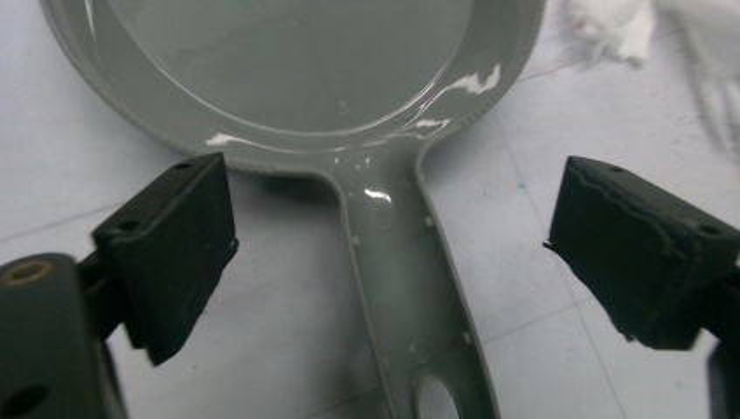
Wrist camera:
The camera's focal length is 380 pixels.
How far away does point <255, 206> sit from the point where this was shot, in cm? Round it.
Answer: Approximately 14 cm
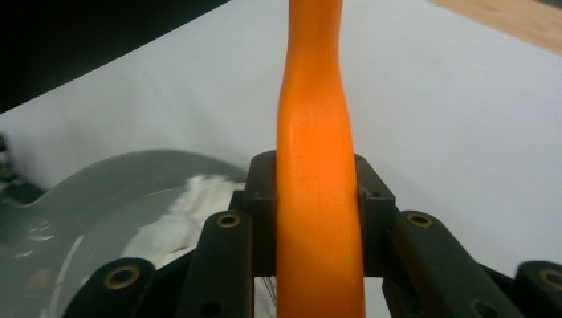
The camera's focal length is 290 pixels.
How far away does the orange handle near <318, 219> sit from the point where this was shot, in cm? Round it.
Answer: Approximately 8 cm
